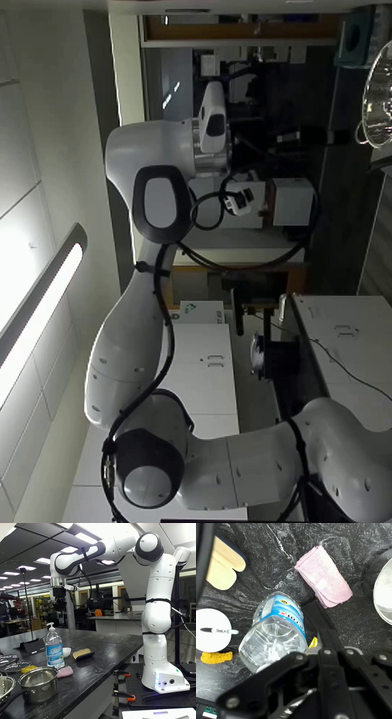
> How far is the open case at x=223, y=570 from me, looking through this camera? A rough figure will do. Answer in a sentence.
The open case at x=223, y=570 appears at a camera distance of 0.47 m.
> What's the distance to the spot at x=263, y=540 from the camera position? A rough figure will do. Answer in a sentence.
The spot at x=263, y=540 appears at a camera distance of 0.46 m.
> Find the distance between the pink cloth at x=324, y=577 and the camera. A rough figure will do. Answer in a sentence.
The camera depth at the pink cloth at x=324, y=577 is 0.48 m.
